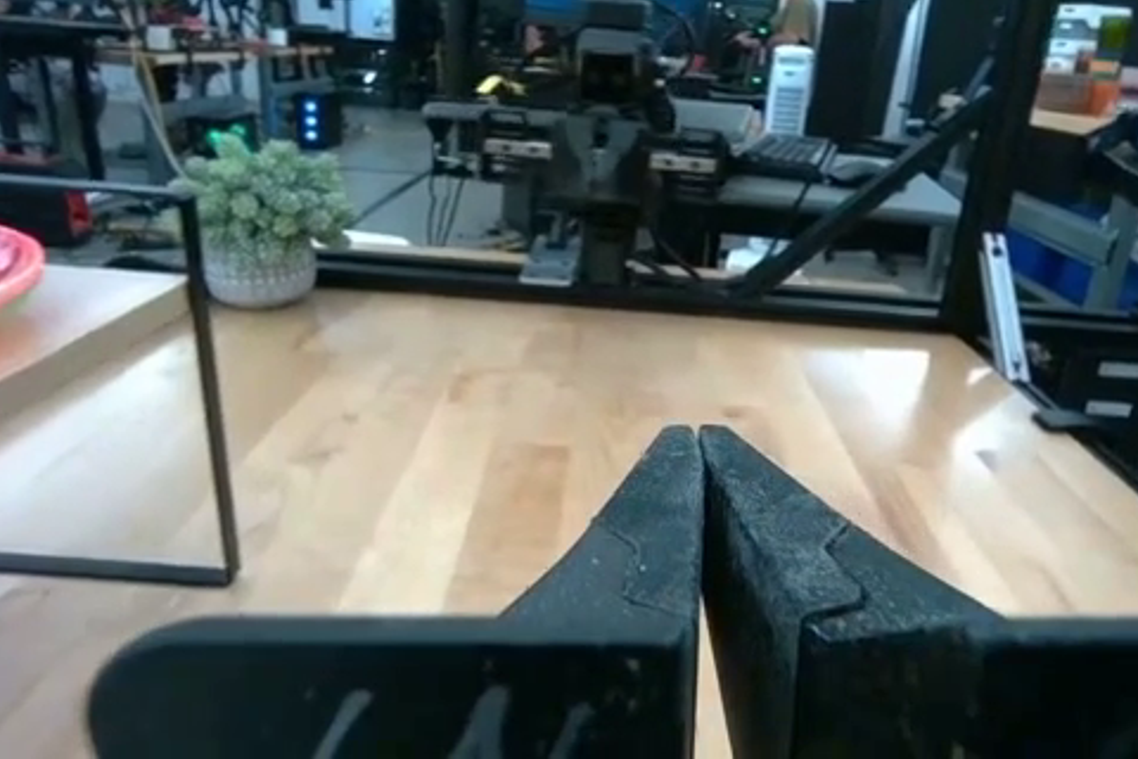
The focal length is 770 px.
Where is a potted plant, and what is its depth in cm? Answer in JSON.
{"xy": [273, 202], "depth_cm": 63.0}
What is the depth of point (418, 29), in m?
4.592
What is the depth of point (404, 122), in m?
4.742
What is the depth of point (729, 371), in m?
0.640
